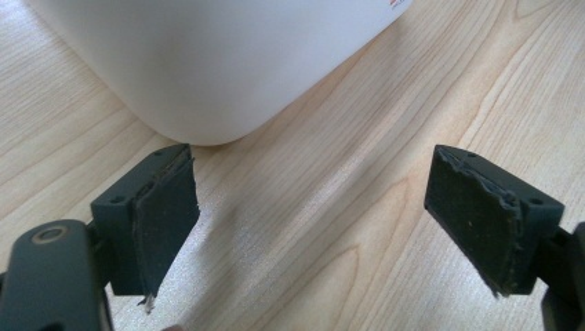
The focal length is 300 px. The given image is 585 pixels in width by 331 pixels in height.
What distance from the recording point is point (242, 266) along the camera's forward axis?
0.117 meters

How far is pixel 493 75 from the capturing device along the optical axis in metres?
0.166

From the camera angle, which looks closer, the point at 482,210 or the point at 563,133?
the point at 482,210

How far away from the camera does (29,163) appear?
0.422ft

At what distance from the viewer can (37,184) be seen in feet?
0.411

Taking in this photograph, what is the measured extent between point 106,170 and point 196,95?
0.206 feet

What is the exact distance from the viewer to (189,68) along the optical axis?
0.088m

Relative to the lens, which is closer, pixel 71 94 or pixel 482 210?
pixel 482 210

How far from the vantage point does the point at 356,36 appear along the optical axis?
14.3cm

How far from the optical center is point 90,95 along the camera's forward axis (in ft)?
0.472

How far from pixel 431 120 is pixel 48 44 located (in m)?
0.200

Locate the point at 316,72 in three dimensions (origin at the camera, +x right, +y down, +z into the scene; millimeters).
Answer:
(11, -43, 138)

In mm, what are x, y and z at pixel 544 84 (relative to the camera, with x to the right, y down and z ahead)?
(140, -45, 165)

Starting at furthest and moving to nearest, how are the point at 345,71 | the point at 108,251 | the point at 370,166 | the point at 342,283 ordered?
the point at 345,71
the point at 370,166
the point at 342,283
the point at 108,251

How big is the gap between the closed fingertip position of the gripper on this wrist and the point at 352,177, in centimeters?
3.0

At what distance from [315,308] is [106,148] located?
113mm

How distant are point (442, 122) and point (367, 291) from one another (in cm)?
9.1

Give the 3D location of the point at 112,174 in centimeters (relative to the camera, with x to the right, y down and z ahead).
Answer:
(-7.8, 0.4, 12.9)

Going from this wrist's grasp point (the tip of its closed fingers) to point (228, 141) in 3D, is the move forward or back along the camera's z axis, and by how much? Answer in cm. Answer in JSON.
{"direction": "forward", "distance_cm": 1.8}

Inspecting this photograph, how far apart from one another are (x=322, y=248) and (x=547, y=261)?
73 millimetres

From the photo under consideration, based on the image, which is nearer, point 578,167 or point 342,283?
point 342,283

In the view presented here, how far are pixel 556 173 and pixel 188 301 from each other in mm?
176

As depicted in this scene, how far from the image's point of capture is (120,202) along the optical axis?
0.067 m

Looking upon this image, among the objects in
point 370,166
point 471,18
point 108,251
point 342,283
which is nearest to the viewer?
point 108,251

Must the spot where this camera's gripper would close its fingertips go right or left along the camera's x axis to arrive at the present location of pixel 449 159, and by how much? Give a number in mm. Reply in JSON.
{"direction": "right", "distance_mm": 37}

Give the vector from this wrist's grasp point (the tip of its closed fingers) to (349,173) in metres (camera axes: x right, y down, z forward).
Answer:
(0.016, 0.001, 0.025)

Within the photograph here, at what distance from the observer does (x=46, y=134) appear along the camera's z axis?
0.134 m
